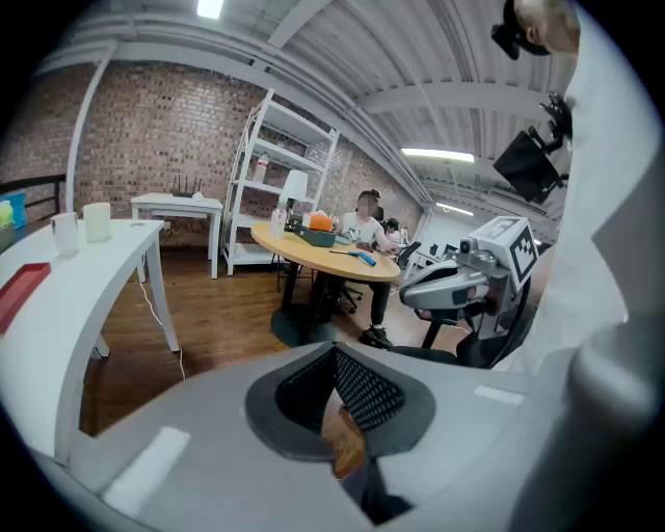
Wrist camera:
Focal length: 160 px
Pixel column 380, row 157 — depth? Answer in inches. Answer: 126.3in from the camera.
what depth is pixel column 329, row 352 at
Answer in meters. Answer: About 0.096m from the camera.
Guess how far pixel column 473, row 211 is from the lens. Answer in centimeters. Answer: 422.7cm from the camera.
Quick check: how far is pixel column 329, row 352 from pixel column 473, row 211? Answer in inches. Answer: Around 263.3in.
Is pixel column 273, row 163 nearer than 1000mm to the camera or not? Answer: No
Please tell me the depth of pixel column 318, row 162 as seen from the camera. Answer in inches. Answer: Close to 95.0in.
